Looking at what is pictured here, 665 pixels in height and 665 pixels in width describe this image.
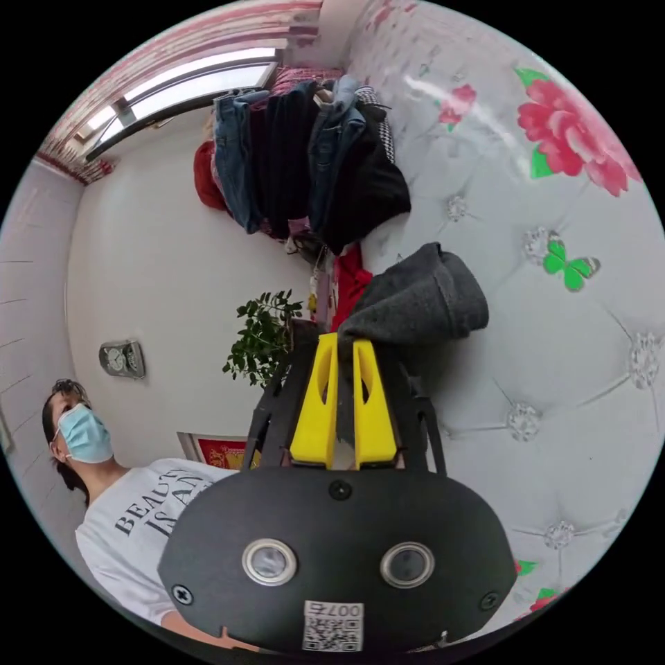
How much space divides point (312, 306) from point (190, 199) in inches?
43.62

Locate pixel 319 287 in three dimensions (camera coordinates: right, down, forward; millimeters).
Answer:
(-58, -223, 812)

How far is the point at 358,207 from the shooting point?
1.020 feet

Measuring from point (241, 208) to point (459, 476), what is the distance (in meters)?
0.584

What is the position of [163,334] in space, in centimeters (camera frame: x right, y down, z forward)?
(-112.9, -3.0, 100.2)

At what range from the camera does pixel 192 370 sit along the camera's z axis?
1.127m

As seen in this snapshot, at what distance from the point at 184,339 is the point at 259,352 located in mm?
779

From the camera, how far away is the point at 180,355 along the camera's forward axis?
3.521ft

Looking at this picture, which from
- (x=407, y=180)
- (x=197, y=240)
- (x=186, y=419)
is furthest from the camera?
(x=186, y=419)

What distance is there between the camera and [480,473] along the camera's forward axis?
0.125 metres

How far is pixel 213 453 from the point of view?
1.382 metres

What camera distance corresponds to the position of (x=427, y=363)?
0.222 meters

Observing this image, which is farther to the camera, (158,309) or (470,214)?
(158,309)

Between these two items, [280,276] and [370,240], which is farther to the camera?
[280,276]

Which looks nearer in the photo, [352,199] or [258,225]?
[352,199]

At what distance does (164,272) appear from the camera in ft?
2.985

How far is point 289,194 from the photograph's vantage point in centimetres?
34.6

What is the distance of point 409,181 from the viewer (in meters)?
0.225

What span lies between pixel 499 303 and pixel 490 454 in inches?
5.20

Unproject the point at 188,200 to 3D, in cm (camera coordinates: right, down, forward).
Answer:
(-93.5, -89.3, 85.0)

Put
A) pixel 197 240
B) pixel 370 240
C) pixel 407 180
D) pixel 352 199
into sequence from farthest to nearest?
pixel 197 240, pixel 370 240, pixel 352 199, pixel 407 180

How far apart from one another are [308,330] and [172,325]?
1.007m

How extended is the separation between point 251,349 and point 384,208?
658mm
